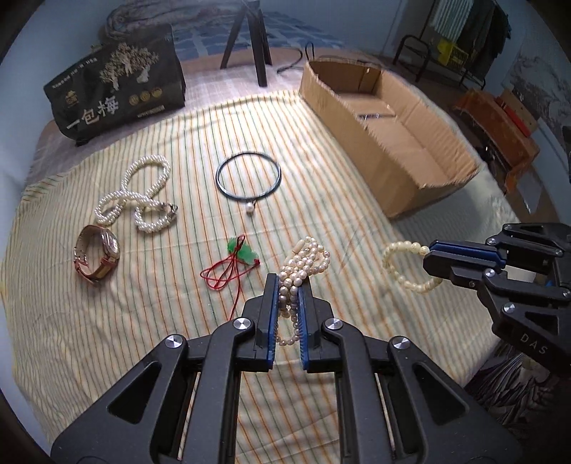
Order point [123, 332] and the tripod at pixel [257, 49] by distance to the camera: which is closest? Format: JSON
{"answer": "point [123, 332]"}
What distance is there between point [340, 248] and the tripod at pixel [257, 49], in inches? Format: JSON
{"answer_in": 14.0}
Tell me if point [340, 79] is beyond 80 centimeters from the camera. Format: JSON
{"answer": false}
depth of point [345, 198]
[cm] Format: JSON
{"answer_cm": 22.9}
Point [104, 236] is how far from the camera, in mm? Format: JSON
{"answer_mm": 160}
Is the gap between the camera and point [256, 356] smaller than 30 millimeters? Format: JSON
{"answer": false}
